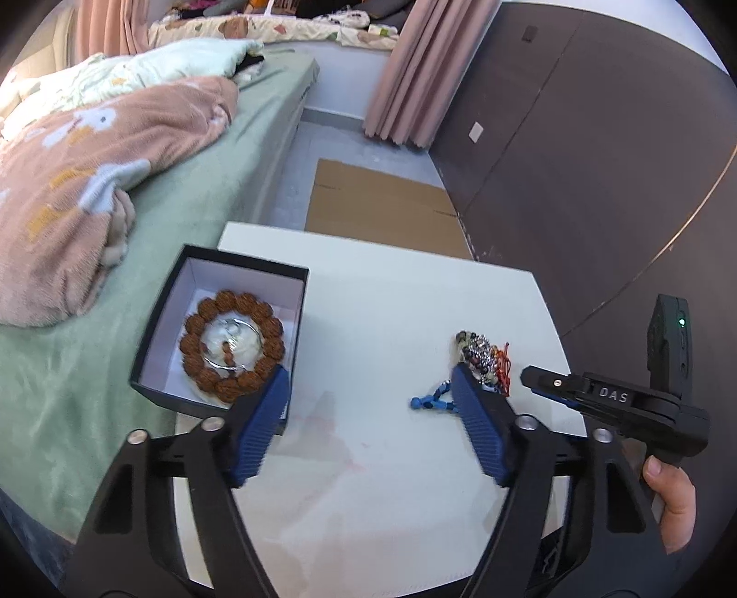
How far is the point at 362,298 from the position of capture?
0.29 m

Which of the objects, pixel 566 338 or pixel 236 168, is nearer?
pixel 236 168

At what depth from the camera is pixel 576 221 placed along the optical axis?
0.64 metres

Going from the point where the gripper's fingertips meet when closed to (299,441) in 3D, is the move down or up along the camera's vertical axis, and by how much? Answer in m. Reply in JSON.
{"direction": "down", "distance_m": 0.077}

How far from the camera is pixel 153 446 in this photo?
0.06 metres

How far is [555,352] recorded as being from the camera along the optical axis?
1.064 ft

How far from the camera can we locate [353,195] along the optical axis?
3.758 feet

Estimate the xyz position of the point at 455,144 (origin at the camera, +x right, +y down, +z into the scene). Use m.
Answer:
(0.475, -0.820, 1.340)

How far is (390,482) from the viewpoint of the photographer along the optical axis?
0.621ft

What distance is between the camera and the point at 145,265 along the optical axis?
22.7cm

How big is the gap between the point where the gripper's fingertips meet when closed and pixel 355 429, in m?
0.11

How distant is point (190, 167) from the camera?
333mm

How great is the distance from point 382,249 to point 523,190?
2.706 ft

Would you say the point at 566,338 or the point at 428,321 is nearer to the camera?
the point at 428,321

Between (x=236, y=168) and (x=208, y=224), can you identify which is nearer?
(x=208, y=224)

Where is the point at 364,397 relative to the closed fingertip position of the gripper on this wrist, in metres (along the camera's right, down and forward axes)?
(-0.004, 0.051, 0.097)

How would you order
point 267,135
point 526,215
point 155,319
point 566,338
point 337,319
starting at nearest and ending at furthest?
1. point 155,319
2. point 337,319
3. point 267,135
4. point 566,338
5. point 526,215

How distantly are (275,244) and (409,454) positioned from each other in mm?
245

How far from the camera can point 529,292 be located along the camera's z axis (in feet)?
1.25

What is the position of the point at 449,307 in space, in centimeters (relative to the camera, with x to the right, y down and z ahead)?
(9.2, 1.4, 31.6)

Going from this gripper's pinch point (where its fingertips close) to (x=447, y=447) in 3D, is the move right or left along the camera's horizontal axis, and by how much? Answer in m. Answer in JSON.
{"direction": "right", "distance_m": 0.071}

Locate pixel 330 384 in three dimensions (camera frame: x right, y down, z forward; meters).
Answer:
(-0.032, 0.075, 0.225)

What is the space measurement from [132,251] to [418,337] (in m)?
0.33

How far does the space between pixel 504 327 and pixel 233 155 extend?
0.48 m

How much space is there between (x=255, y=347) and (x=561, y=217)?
2.906 ft

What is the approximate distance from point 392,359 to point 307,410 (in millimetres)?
92

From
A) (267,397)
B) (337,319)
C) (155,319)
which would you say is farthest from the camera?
(337,319)
